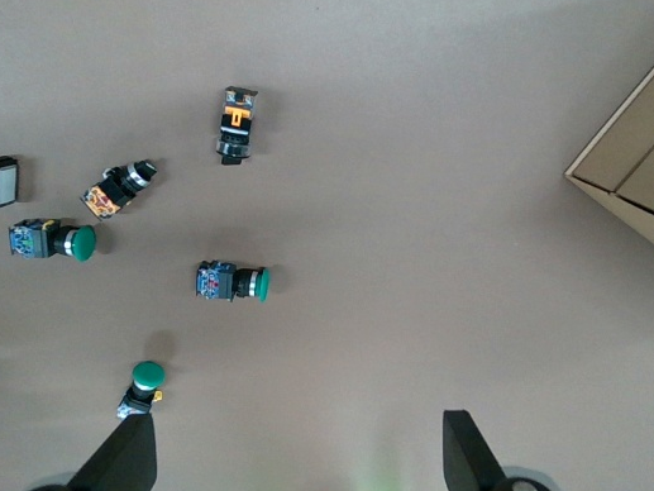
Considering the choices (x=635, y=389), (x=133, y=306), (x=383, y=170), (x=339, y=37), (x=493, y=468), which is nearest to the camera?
(x=493, y=468)

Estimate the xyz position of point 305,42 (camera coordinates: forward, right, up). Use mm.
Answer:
(482, -21, 201)

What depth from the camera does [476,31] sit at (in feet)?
1.580

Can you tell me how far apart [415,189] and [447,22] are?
0.171 metres

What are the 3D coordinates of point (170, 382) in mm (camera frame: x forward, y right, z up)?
(625, -200, -175)

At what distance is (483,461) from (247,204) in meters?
0.452

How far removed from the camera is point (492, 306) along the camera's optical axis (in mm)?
597

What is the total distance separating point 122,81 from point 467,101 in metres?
0.353

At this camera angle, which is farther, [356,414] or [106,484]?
[356,414]

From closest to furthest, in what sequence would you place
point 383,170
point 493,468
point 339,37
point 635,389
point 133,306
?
point 493,468 → point 339,37 → point 383,170 → point 133,306 → point 635,389

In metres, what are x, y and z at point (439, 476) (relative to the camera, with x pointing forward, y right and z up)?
(0.695, 0.160, -0.329)

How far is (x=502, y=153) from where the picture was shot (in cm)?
52.8

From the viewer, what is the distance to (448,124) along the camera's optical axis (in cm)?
51.5

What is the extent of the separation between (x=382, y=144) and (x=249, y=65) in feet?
0.520

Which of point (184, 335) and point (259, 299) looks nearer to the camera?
point (259, 299)

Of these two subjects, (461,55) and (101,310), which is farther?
(101,310)

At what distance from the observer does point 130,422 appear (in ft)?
0.466

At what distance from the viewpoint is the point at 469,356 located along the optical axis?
623mm

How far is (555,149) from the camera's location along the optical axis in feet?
1.730

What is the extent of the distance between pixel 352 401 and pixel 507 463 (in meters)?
0.251

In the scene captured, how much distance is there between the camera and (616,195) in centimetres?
44.6

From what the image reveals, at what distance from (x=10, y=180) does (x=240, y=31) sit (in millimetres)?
286

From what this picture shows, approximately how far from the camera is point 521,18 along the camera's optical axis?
47.8 centimetres
